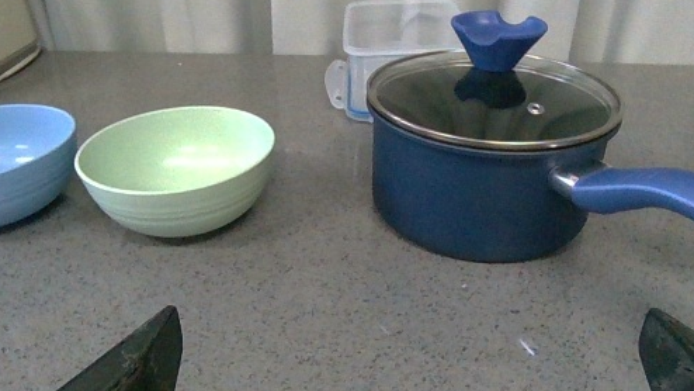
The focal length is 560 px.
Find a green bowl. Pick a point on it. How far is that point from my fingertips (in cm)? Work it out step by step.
Where the fingertips would meet: at (397, 322), depth ≈ 10.0 cm
Green bowl: at (176, 169), depth ≈ 43.6 cm
Ahead = object depth − fingertip depth = 43.6 − 10.0 = 33.6 cm
Right of the fingertips ≈ -14.6 cm
Down from the fingertips ≈ -4.4 cm
Straight-line distance = √(ahead² + right² + down²) = √(33.6² + (-14.6)² + (-4.4)²) = 36.9 cm
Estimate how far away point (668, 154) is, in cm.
49.9
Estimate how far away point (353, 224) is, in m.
0.398
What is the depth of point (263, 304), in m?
0.326
